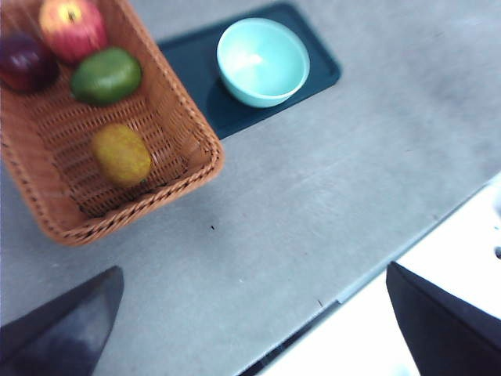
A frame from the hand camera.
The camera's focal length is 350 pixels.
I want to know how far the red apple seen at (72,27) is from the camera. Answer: From the lens, the red apple seen at (72,27) is about 39.3 cm away.
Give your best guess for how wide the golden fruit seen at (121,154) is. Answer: Width-wise, the golden fruit seen at (121,154) comes in at 5.1 cm.
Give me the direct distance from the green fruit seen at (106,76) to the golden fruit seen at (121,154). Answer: The direct distance between the green fruit seen at (106,76) and the golden fruit seen at (121,154) works out to 9.9 cm.
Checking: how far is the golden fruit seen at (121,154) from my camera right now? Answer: The range from the camera to the golden fruit seen at (121,154) is 37.7 cm.
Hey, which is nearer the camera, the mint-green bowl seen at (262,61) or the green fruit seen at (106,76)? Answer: Between the green fruit seen at (106,76) and the mint-green bowl seen at (262,61), the nearer to the camera turns out to be the green fruit.
